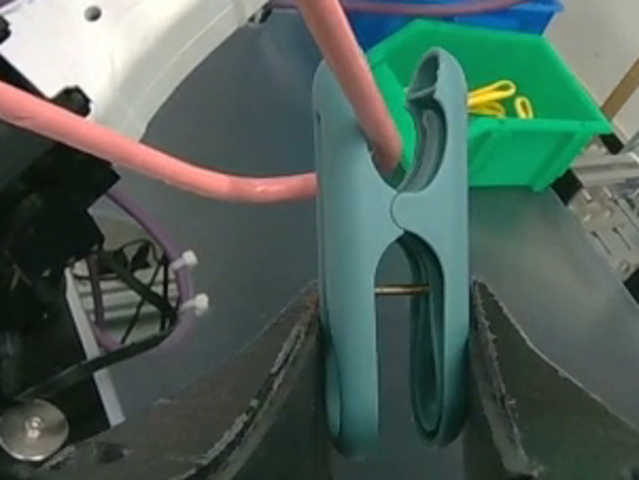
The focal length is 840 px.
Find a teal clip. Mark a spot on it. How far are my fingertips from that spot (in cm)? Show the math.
Where the fingertips would meet: at (406, 297), depth ≈ 14.9 cm
Teal clip: at (366, 213), depth ≈ 12.5 cm
Ahead = object depth - fingertip depth = 12.5 - 14.9 = -2.4 cm
Right of the fingertips ≈ -0.5 cm
Down from the fingertips ≈ -1.5 cm
Total distance = √(ahead² + right² + down²) = √((-2.4)² + (-0.5)² + (-1.5)²) = 2.9 cm
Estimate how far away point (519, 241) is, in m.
0.661
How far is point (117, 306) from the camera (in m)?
0.455
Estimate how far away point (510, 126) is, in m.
0.619
